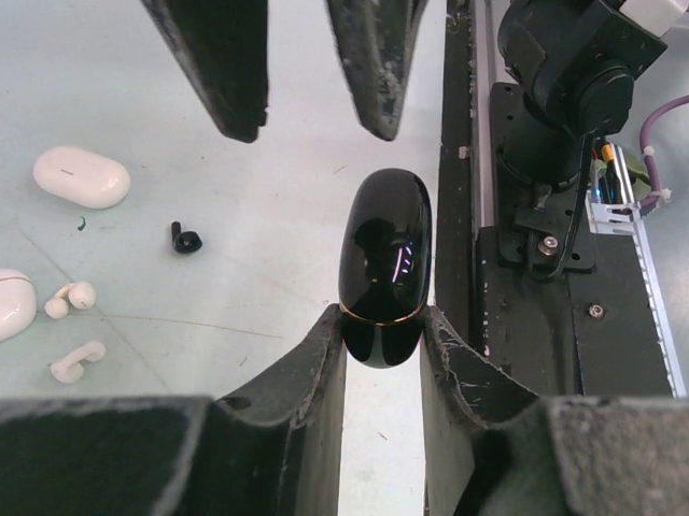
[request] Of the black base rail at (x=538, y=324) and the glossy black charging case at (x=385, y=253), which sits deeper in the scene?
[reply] the black base rail
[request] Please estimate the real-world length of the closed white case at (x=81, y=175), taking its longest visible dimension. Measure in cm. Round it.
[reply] 7 centimeters
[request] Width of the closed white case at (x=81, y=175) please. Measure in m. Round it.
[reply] 0.04 meters
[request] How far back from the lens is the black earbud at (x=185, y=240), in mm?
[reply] 313 millimeters
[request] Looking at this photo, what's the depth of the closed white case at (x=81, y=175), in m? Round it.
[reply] 0.32 meters
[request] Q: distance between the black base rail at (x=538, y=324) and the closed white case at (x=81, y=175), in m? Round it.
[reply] 0.33 meters
